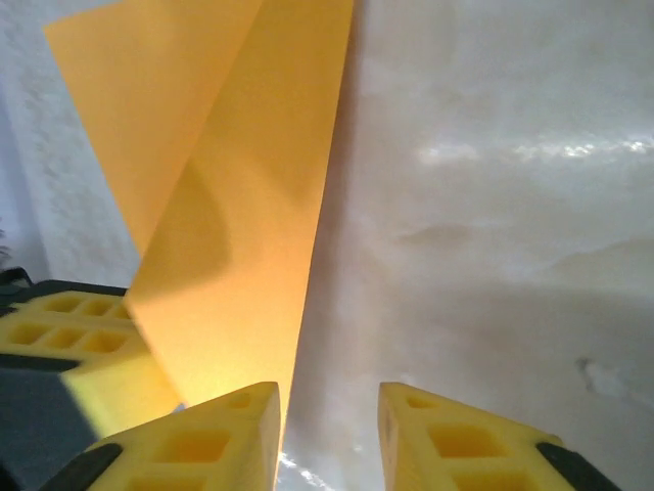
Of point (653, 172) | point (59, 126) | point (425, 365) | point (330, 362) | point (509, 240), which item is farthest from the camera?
point (59, 126)

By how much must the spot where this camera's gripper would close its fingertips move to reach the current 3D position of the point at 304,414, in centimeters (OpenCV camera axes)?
(-1.0, 3.3, 7.4)

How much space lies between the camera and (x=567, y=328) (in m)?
0.084

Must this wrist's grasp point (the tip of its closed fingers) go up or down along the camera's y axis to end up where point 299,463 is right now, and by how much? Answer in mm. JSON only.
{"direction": "down", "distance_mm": 61}

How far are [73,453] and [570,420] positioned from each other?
134 millimetres

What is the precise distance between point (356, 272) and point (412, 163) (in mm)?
39

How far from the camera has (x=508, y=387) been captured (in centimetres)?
9.7

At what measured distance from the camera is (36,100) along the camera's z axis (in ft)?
1.271

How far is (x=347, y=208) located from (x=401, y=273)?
2.5cm

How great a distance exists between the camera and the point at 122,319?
13.5cm

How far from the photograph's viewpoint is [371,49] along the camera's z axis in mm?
102

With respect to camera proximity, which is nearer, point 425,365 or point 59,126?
point 425,365

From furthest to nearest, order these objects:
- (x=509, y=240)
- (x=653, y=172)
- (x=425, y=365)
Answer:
(x=425, y=365)
(x=509, y=240)
(x=653, y=172)

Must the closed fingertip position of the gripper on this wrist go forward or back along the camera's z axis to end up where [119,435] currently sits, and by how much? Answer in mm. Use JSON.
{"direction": "back", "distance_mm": 26}

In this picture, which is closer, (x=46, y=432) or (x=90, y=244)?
(x=46, y=432)

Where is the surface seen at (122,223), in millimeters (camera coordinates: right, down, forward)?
(-144, -19, 281)

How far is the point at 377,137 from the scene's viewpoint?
0.107 meters

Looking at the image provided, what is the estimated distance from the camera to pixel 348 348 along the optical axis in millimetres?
136

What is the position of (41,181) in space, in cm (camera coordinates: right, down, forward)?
(-33.6, -8.0, 46.8)

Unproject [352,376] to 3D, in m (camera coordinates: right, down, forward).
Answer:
(0.009, 0.044, 0.138)

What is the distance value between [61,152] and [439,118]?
15.17 inches

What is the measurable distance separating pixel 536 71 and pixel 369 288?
0.071 metres

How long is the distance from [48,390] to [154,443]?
0.217 feet

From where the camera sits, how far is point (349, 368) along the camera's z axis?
0.138 meters

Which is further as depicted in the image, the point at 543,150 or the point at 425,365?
the point at 425,365

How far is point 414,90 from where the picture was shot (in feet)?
0.315

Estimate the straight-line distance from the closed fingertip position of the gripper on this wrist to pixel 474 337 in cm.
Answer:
3.9
